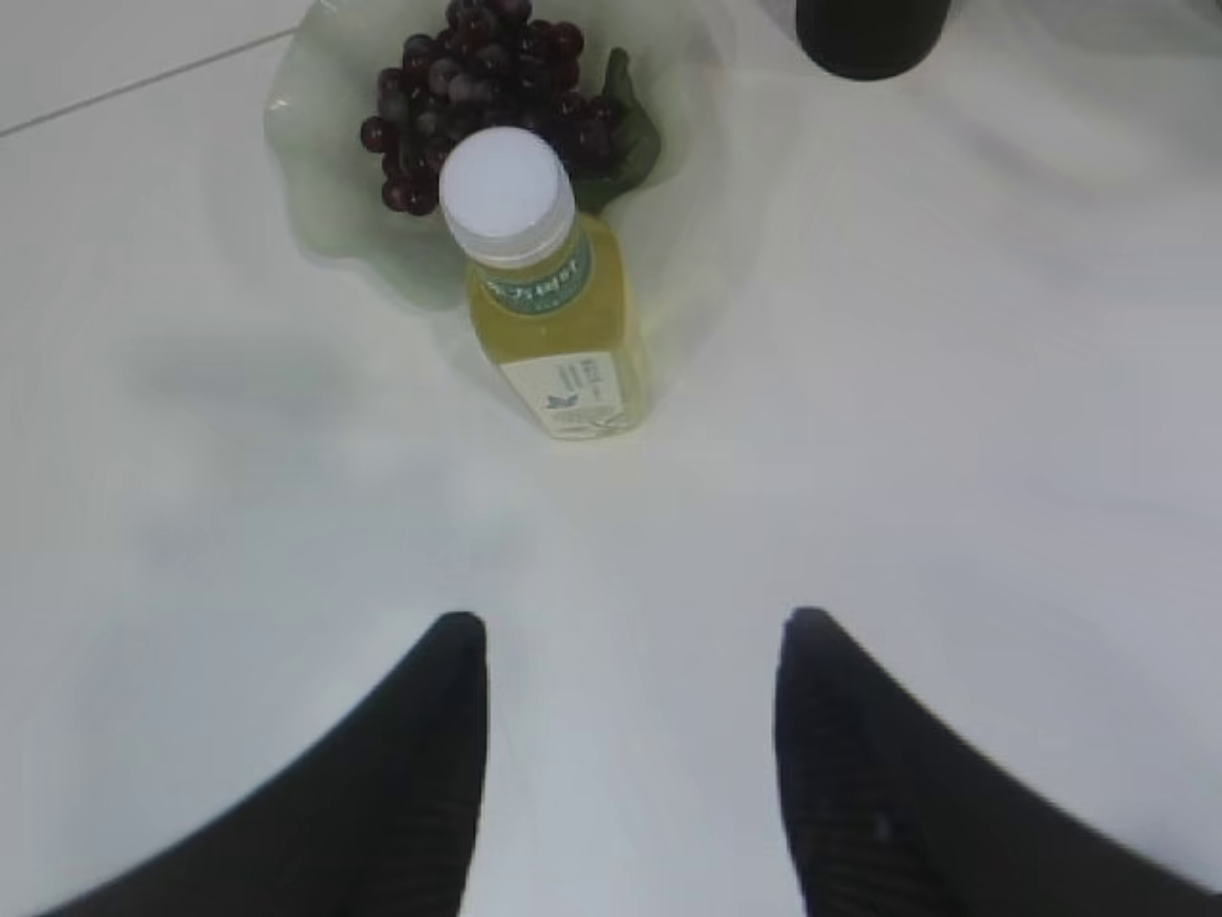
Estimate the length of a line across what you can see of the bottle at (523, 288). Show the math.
True size ≈ 5.7 cm
Edges: (471, 302), (621, 263)
Size in pixels = √((621 − 471)² + (302 − 263)²) = 155 px
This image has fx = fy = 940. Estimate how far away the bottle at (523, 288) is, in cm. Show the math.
Depth = focal length × true size ÷ size in pixels = 940 × 5.7 ÷ 155 = 34.6 cm
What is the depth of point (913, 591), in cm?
43.7
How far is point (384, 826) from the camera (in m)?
0.07
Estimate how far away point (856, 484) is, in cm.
45.3
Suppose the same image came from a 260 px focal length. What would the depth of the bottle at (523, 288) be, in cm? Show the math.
Depth = focal length × true size ÷ size in pixels = 260 × 5.7 ÷ 155 = 9.6 cm
